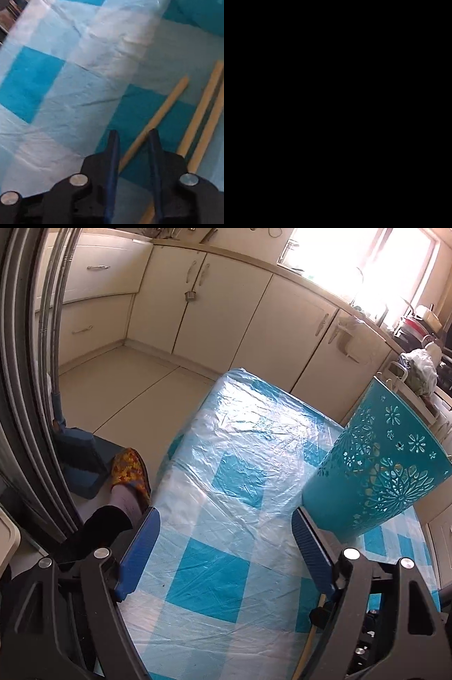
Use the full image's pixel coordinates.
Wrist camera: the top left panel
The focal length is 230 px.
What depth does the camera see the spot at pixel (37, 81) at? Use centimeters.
15.4
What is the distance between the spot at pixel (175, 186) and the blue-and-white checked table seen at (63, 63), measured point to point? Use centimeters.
11.0
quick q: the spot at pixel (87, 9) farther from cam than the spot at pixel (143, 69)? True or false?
True.
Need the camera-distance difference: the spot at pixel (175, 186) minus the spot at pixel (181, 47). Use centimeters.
-4.9
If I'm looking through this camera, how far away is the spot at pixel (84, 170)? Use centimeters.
8.9
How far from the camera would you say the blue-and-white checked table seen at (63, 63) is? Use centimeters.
15.1
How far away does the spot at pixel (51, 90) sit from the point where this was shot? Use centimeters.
14.7
